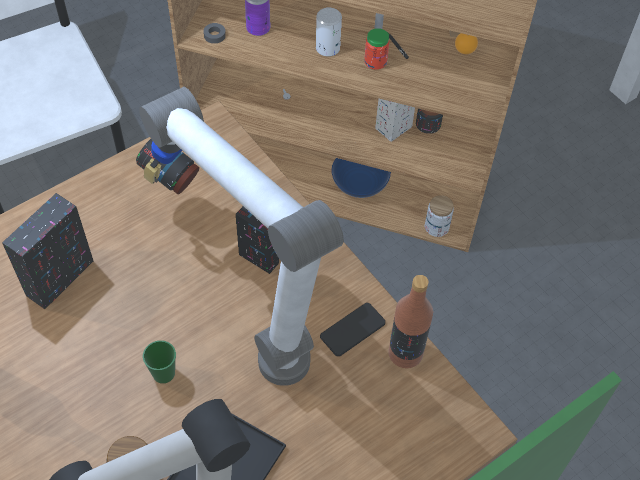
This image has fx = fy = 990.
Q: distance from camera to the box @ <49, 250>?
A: 2.08 meters
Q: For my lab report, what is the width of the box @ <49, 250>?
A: 0.18 meters
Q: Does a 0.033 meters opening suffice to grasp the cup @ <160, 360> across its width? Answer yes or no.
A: no
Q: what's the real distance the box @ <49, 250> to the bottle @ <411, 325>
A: 0.77 meters
